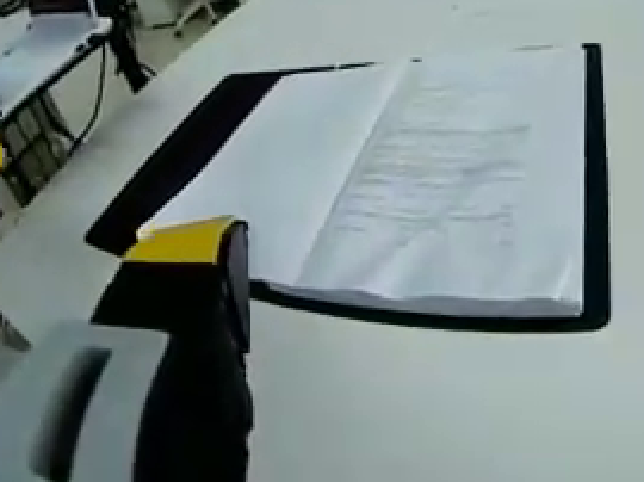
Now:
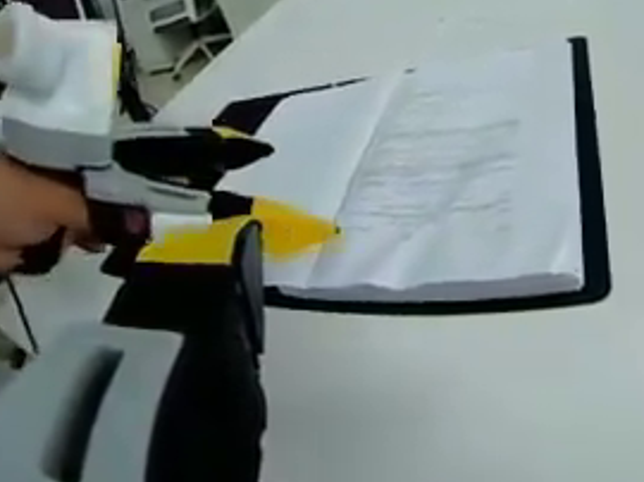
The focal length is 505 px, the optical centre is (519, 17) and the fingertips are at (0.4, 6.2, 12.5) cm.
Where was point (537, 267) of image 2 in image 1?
[538, 290]
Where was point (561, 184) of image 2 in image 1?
[567, 203]
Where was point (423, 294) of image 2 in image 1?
[419, 306]
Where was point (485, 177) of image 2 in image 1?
[490, 186]
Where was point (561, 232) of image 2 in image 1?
[564, 255]
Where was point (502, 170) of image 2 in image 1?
[507, 180]
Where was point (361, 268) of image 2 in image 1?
[355, 272]
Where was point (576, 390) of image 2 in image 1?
[570, 417]
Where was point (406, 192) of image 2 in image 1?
[406, 194]
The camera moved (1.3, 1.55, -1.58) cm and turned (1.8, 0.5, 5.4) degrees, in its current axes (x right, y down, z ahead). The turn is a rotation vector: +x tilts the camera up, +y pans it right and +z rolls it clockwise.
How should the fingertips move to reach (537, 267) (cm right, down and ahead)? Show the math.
In image 1: (538, 290)
Lens distortion: too large to triangulate
Depth by eye ≈ 26.3 cm
Right of the camera ≈ 1.0 cm
Down from the camera ≈ 14.3 cm
From the fingertips = (right, down, depth) - fingertips = (1.0, 14.3, 26.3) - (0.4, 6.2, 12.5) = (0.6, 8.1, 13.8) cm
Between the fingers? no
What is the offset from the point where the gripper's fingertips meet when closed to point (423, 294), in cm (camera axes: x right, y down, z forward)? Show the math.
In image 1: (419, 306)
Lens distortion: too large to triangulate
Depth by eye ≈ 26.9 cm
Right of the camera ≈ -5.8 cm
Down from the camera ≈ 16.8 cm
From the fingertips = (right, down, depth) - fingertips = (-5.8, 16.8, 26.9) - (0.4, 6.2, 12.5) = (-6.2, 10.6, 14.4) cm
Between the fingers? no
